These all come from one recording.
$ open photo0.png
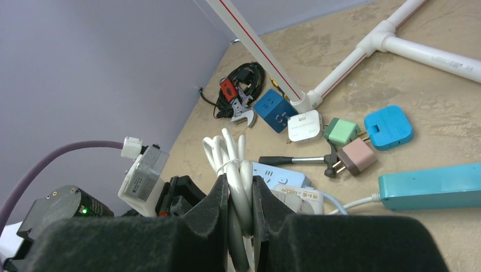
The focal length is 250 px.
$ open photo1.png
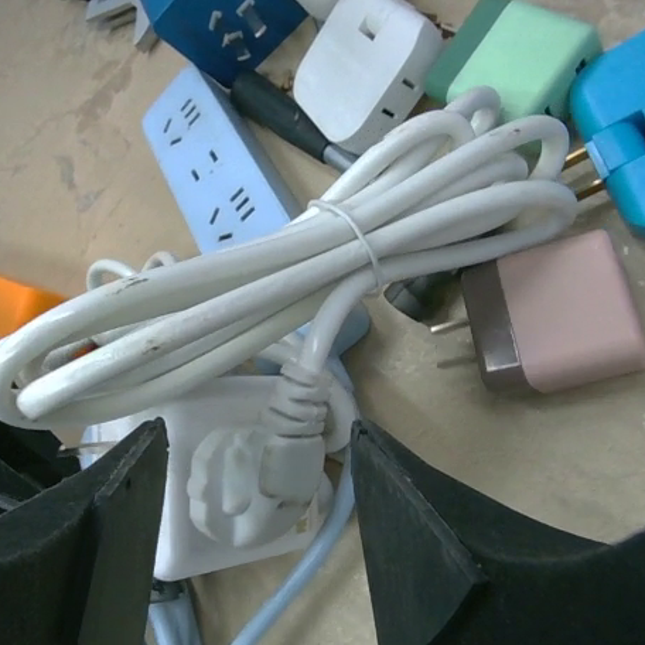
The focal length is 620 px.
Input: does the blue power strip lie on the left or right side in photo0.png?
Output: right
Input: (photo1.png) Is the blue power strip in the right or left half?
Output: left
